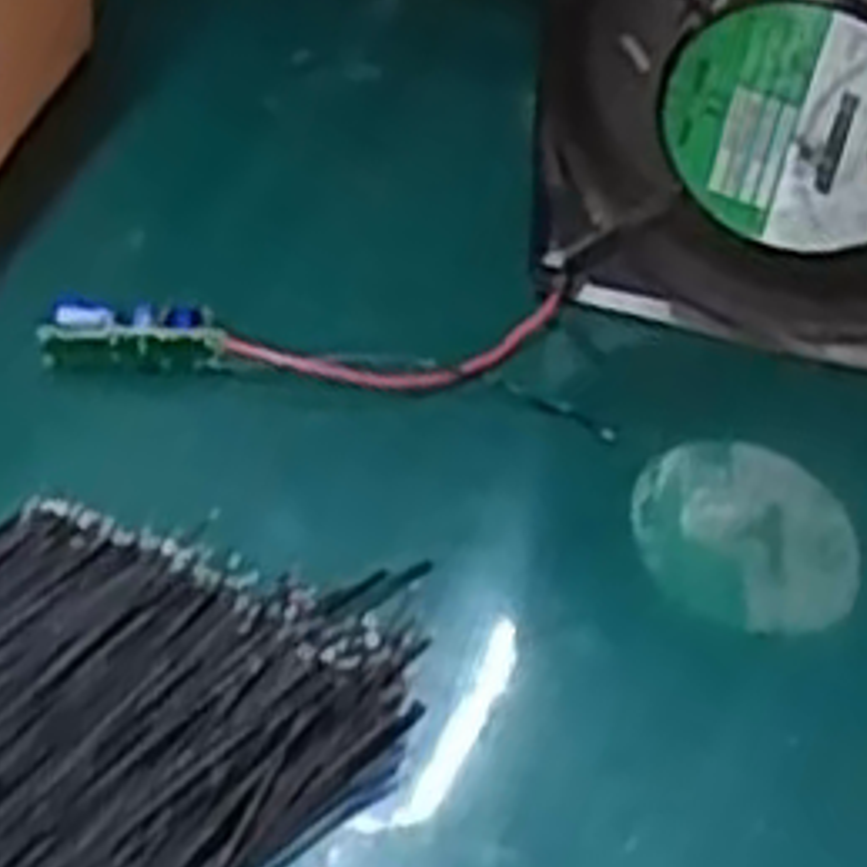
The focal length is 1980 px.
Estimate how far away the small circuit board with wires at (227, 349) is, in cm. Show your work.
Edges: (35, 331), (608, 424)
Real size ≈ 13.7 cm
Apparent size = √((608 − 35)² + (424 − 331)²) = 580 px
Depth = focal length × real size ÷ apparent size = 1980 × 13.7 ÷ 580 = 46.8 cm
